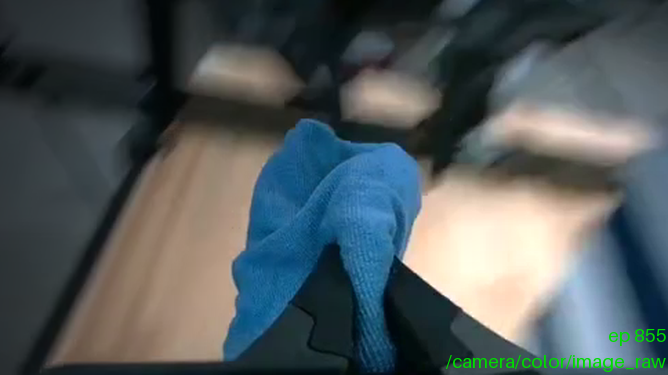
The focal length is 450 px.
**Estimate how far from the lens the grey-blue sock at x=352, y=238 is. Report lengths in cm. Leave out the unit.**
9.4

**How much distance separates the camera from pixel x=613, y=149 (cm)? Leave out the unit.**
66.3

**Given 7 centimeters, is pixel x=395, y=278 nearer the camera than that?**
No

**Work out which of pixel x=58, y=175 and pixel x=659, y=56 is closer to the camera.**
pixel x=58, y=175

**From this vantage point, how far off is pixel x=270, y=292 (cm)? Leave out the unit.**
12.0

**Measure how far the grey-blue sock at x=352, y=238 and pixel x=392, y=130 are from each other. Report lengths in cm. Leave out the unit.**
52.8

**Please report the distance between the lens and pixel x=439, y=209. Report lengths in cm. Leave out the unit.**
54.0

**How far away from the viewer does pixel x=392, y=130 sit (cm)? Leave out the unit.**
61.0

